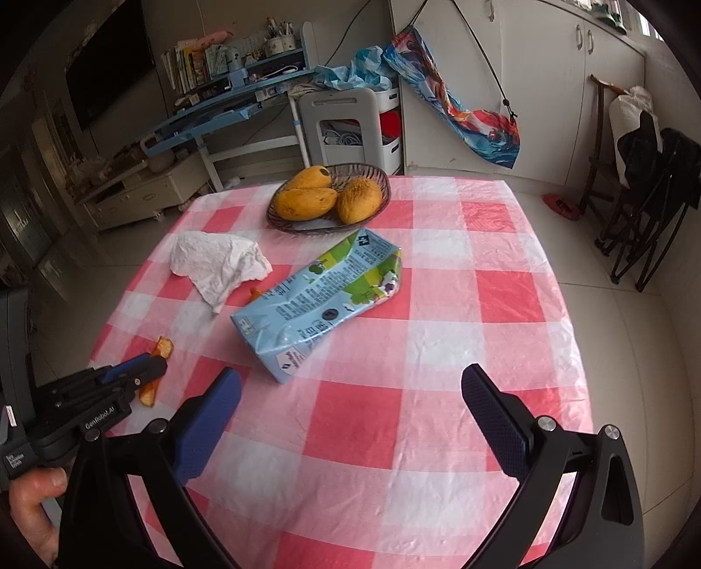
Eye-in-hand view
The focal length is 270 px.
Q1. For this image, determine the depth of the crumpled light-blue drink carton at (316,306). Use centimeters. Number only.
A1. 17.4

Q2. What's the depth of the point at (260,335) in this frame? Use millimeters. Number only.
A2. 150

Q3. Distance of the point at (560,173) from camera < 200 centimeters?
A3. yes

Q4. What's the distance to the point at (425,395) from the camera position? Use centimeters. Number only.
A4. 15.9

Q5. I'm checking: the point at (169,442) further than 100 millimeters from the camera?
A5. no

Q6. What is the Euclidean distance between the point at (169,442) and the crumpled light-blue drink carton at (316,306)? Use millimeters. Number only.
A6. 126

